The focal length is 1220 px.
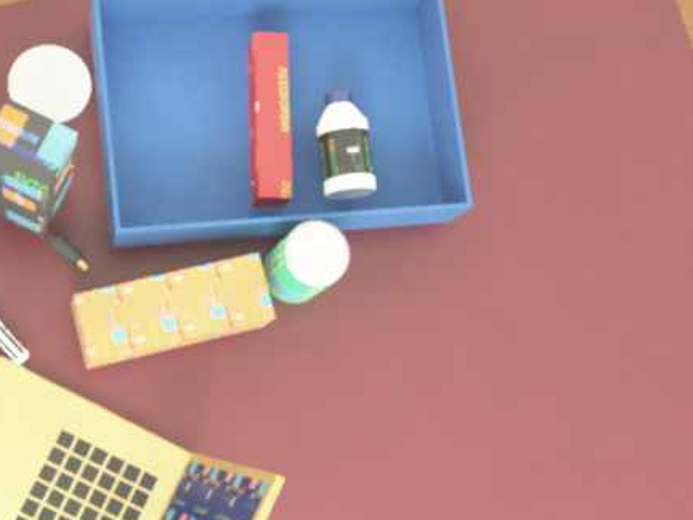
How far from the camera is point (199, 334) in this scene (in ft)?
3.995

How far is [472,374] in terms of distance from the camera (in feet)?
4.458

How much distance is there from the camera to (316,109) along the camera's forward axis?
4.486 feet

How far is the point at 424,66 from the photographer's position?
1.407m

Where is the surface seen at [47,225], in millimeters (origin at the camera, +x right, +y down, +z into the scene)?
(-313, -36, 1255)

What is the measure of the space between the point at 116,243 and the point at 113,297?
0.268 feet

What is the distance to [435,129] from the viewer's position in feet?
4.555

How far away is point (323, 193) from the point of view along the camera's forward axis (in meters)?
1.351

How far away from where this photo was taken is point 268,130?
1.300 meters

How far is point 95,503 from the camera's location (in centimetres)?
121.8

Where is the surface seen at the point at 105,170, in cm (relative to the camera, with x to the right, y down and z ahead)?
(-25.6, -9.5, 127.9)
